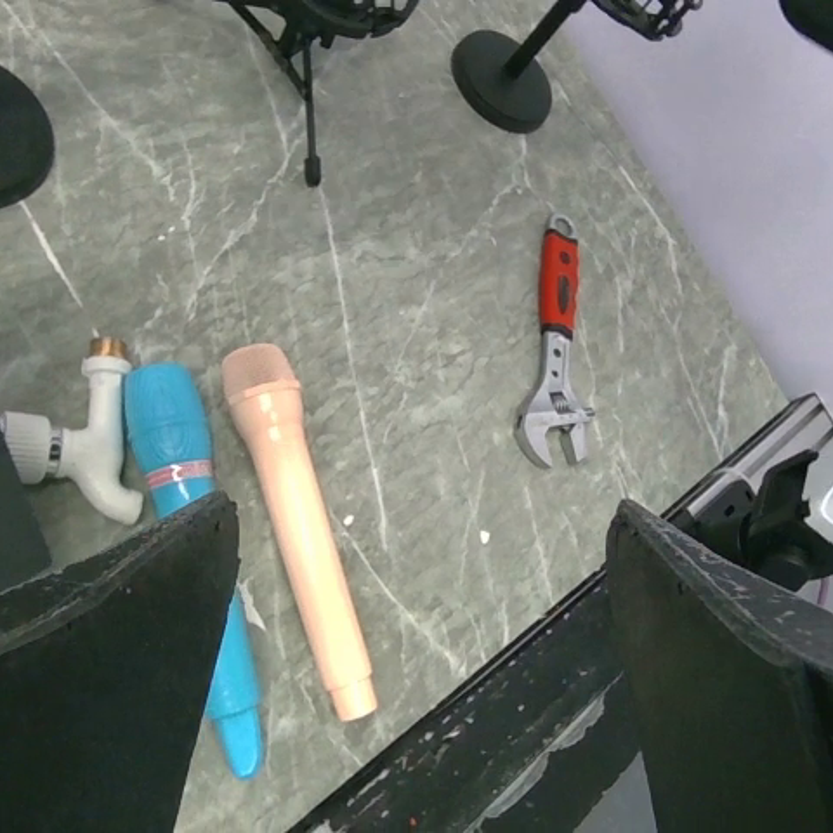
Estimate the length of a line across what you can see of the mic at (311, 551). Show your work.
Physical size ≈ 23.2 cm
Edges: (248, 345), (362, 715)
Size in the image = √((362 - 248)² + (715 - 345)²) = 387 px
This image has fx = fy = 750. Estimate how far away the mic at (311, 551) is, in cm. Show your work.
Depth = focal length · physical size / size in the image = 750 · 23.2 / 387 = 45.0 cm
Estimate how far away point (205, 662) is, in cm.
12.8
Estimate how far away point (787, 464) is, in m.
0.564
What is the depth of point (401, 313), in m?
0.579
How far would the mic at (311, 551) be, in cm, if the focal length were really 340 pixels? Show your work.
Depth = focal length · physical size / size in the image = 340 · 23.2 / 387 = 20.4 cm
